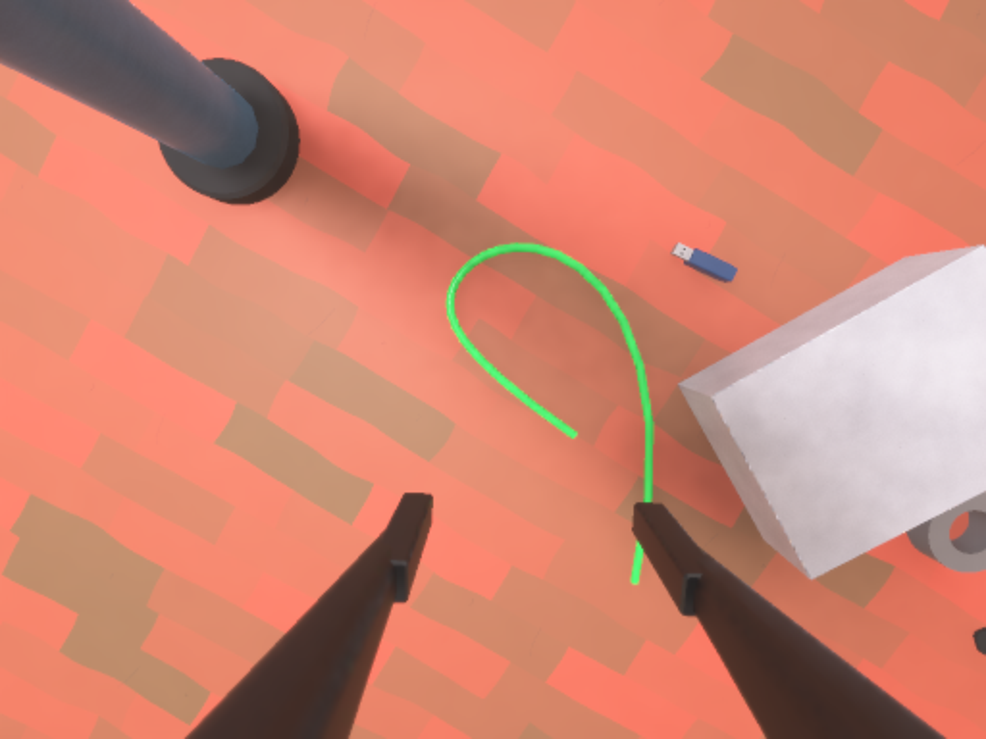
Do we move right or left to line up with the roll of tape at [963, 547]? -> right
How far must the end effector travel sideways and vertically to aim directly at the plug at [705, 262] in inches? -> 5.2 in to the right, then 3.2 in up
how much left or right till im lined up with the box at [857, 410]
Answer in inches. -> 8.2 in to the right
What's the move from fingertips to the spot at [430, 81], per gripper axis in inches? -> 2.2 in to the left, then 8.1 in up, then 9.1 in forward
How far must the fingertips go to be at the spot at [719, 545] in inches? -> about 11.9 in
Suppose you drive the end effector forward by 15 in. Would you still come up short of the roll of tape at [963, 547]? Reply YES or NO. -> NO
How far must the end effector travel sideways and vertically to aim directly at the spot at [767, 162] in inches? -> 6.9 in to the right, then 5.9 in up
